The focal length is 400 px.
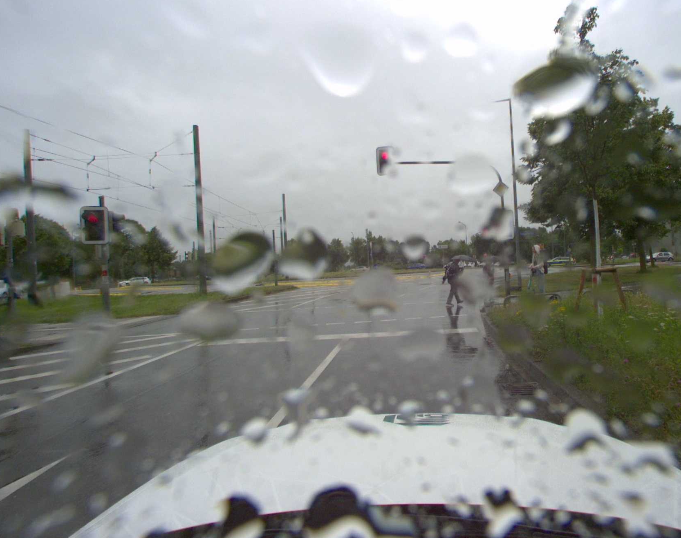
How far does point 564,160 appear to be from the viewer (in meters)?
5.81

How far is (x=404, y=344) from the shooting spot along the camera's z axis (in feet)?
23.9

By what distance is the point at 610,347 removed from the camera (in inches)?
175

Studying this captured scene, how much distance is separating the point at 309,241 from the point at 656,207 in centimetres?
2882

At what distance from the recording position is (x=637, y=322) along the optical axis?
412 centimetres

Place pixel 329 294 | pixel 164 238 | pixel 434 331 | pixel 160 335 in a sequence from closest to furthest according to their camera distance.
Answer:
pixel 434 331 → pixel 160 335 → pixel 329 294 → pixel 164 238

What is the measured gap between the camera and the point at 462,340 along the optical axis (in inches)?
520

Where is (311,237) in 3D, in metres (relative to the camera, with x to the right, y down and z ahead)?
(-2.41, -2.94, 38.53)

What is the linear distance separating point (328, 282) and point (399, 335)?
2422cm

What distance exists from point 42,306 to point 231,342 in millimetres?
17545

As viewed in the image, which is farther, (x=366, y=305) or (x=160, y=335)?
(x=366, y=305)

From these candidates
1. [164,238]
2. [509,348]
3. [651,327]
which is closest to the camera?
[651,327]

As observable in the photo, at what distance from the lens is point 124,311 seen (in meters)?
16.9

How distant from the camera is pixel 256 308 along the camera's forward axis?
49.1 ft

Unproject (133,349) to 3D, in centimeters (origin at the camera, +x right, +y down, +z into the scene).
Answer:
(-382, 151, 840)

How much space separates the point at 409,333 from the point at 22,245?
245ft

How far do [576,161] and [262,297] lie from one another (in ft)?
52.8

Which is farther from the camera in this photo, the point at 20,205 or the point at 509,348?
the point at 20,205

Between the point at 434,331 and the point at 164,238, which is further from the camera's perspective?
the point at 164,238

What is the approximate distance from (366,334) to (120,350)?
4.61 m

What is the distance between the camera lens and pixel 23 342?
9.78 meters

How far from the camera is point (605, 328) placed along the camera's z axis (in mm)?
4766

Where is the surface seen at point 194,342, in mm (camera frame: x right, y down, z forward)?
(-2785, 1449, 8555)
